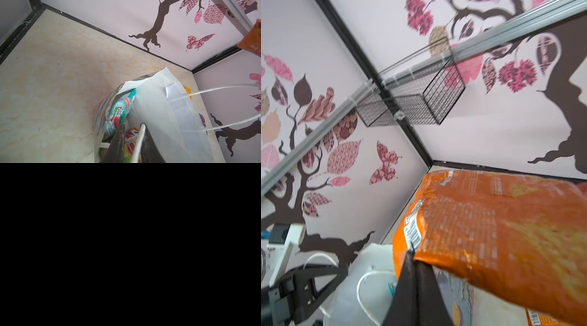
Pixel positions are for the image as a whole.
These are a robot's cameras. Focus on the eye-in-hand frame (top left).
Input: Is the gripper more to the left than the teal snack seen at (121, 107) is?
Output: no
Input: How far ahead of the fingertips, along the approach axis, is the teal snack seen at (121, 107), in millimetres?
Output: 134 mm ahead.
